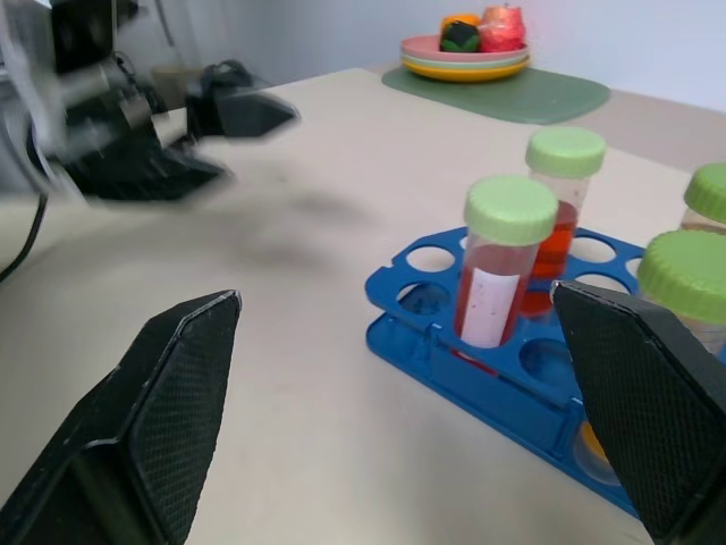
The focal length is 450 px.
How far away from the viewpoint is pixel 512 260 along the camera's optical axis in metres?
0.169

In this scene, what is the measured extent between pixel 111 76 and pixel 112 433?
247 millimetres

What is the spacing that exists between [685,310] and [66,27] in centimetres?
27.1

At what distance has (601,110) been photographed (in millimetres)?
561

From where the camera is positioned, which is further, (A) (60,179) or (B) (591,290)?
(A) (60,179)

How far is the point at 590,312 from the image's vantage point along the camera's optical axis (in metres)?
0.087

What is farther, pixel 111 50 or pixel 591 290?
pixel 111 50

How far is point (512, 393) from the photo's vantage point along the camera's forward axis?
197 mm

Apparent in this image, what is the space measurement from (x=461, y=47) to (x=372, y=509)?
65.2 centimetres

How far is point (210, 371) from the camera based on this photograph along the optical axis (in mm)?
82

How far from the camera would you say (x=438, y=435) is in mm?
225

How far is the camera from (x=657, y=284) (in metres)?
0.138

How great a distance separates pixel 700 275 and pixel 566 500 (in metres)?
0.121

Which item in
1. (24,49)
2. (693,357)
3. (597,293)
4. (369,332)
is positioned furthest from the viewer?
(369,332)

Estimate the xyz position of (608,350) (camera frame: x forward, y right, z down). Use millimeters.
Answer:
(80, 45, 14)

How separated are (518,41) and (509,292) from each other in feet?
2.120

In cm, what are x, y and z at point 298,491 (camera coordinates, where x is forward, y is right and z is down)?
(20.6, -2.7, 10.2)

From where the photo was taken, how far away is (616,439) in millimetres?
78

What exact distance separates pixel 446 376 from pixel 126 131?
0.210 meters

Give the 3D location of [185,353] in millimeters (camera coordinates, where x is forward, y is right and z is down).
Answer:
(71, -28, 13)

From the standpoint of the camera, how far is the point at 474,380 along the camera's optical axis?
0.210 m

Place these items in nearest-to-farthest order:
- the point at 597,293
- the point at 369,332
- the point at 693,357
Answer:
the point at 693,357 → the point at 597,293 → the point at 369,332
